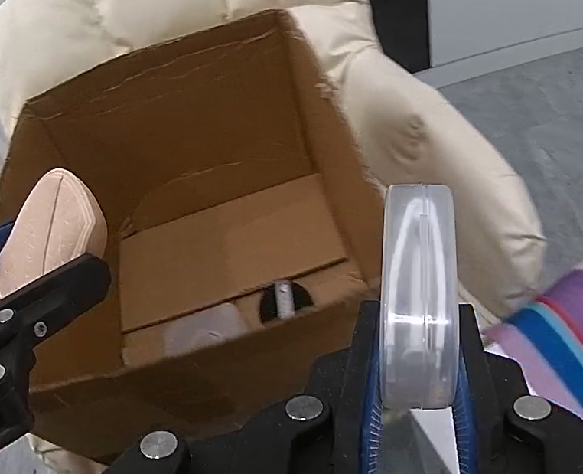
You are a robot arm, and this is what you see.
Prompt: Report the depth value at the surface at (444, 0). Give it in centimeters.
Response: The distance between the lens and the surface at (444, 0) is 103.2 cm.

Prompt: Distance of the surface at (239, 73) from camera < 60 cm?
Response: yep

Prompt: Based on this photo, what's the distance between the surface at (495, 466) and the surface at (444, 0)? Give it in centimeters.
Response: The distance separating the surface at (495, 466) and the surface at (444, 0) is roughly 120.5 cm.

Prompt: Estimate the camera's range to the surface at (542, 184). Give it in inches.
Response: Along the camera's viewing axis, the surface at (542, 184) is 37.9 in out.

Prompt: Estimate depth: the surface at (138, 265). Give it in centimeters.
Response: In this image, the depth of the surface at (138, 265) is roughly 53.1 cm.

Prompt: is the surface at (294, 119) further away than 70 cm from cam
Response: nope

